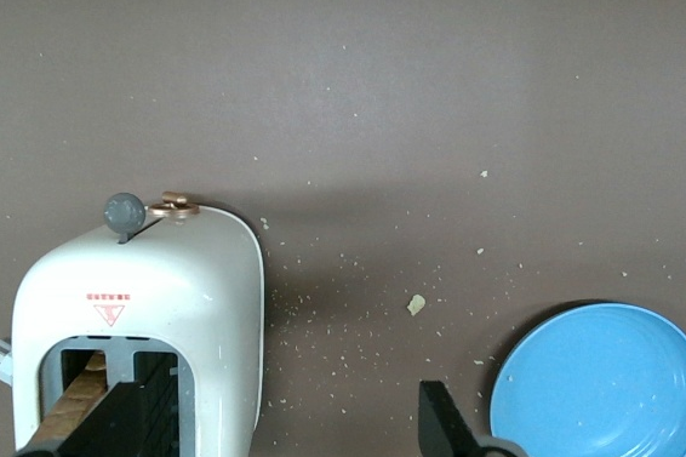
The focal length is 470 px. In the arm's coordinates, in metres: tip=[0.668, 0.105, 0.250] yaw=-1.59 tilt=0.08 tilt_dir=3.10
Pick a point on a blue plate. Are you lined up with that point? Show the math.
Blue plate: at (594, 389)
Where the gripper would land: (300, 234)
Offset right in the picture: about 0.275 m
Offset up in the picture: about -0.156 m
Picture right, in the arm's axes = (cos(yaw), sin(yaw)) = (cos(-1.59), sin(-1.59)) = (-0.019, -1.000)
Picture up, in the arm's axes = (-sin(yaw), cos(yaw)) = (1.000, -0.019)
Move = offset right * picture right + offset up * picture up = 0.275 * (-0.019, -1.000) + (-0.156) * (1.000, -0.019) = (-0.161, -0.272) m
New position = tip + move = (0.668, 0.105) + (-0.161, -0.272) = (0.507, -0.167) m
Length of the move = sqrt((-0.161)^2 + (-0.272)^2) = 0.316 m
Lined up (within 0.02 m)? 0.316 >= 0.02, so no
